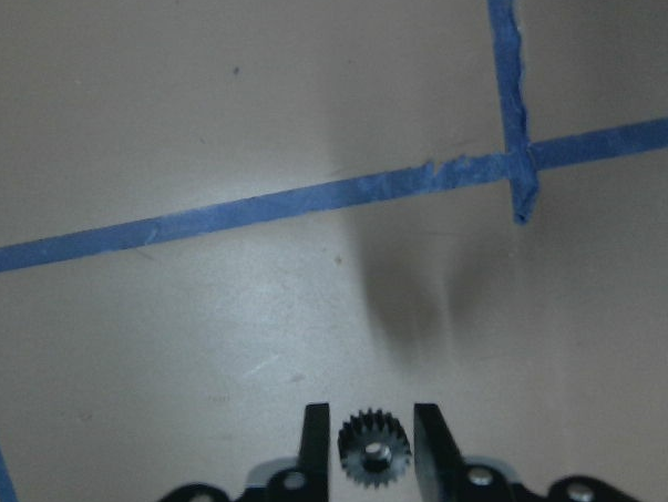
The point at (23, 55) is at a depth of 0.192 metres.
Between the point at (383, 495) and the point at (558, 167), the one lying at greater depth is the point at (383, 495).
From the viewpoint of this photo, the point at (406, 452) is 0.156 metres away.
